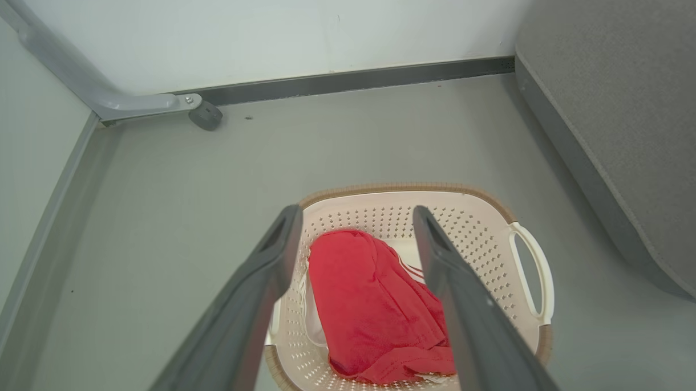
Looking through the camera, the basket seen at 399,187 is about 14.3 inches away.
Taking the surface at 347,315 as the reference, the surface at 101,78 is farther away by 7.7 inches.
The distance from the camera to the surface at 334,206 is 14.8 inches.
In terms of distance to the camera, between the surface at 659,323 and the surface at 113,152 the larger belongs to the surface at 113,152.
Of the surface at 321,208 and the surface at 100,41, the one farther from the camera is the surface at 100,41.
